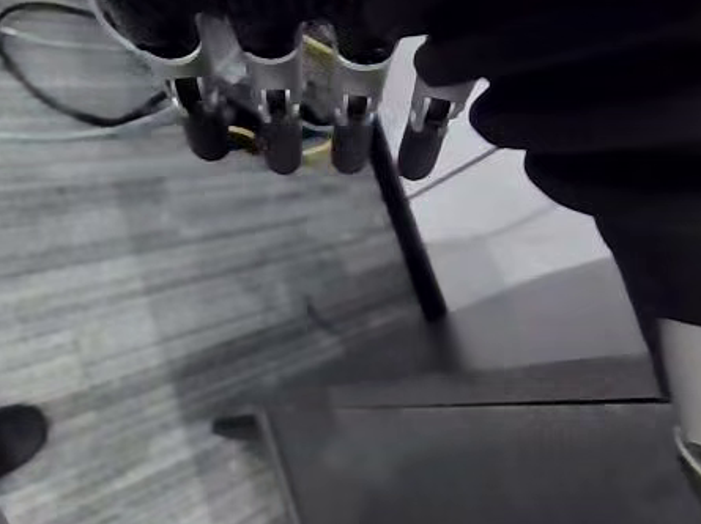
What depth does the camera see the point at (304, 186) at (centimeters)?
80.9 cm
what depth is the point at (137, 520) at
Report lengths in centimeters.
53.2 cm
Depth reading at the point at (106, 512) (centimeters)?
51.6 cm
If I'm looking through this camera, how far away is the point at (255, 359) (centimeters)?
67.4 cm
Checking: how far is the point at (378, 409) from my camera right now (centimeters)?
27.0 cm
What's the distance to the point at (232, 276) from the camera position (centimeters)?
68.5 cm
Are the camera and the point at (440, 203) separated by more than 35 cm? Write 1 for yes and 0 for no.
1
